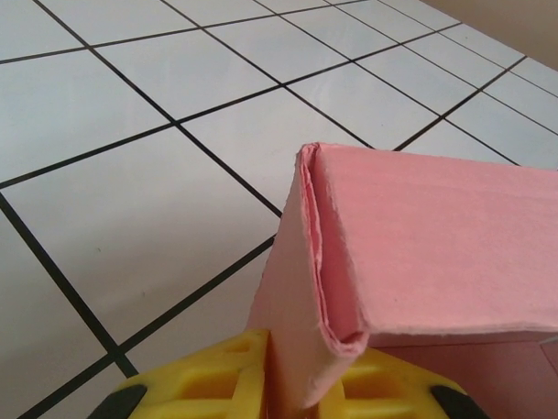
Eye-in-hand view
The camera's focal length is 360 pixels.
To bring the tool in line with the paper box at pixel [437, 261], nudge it right.
